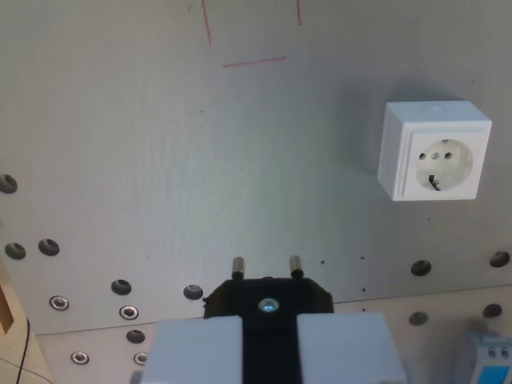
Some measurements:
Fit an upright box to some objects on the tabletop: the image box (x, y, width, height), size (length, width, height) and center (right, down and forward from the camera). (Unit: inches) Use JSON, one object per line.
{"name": "white power socket", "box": [378, 101, 114, 100], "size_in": [2.5, 2.4, 2.0], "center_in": [5.0, -1.3, 14.3]}

